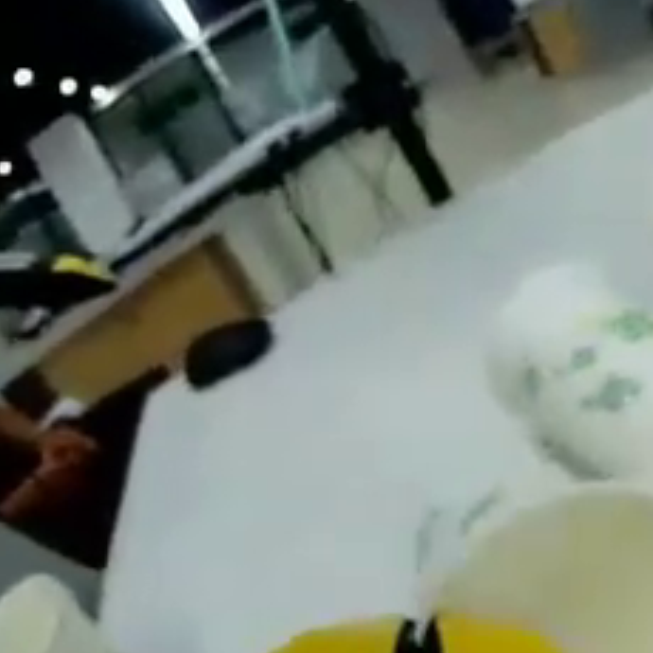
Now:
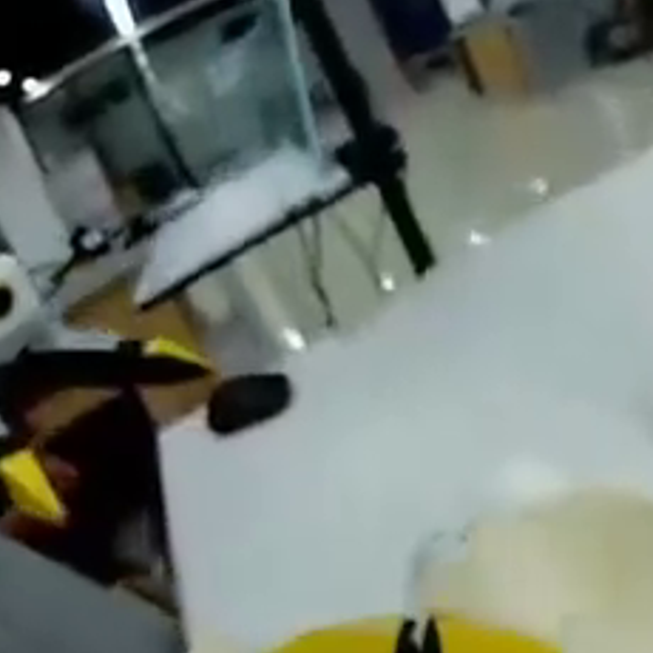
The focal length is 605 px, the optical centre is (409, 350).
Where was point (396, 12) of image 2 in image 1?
[460, 1]
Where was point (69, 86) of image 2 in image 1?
[138, 92]
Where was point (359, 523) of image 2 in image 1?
[297, 470]
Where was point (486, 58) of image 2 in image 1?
[552, 37]
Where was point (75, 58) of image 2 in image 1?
[141, 64]
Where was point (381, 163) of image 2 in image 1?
[393, 101]
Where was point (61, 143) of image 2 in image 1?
[135, 148]
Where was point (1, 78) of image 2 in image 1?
[67, 86]
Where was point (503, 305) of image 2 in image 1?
[510, 227]
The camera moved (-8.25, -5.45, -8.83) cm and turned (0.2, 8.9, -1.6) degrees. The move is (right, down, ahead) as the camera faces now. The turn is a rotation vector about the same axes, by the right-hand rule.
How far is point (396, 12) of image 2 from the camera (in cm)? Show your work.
Same point in image 1: (460, 1)
Lens distortion: too large to triangulate
Depth by eye ≈ 512.5 cm
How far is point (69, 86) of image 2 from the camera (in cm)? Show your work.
Same point in image 1: (138, 92)
Lens distortion: too large to triangulate
Depth by eye ≈ 468.1 cm
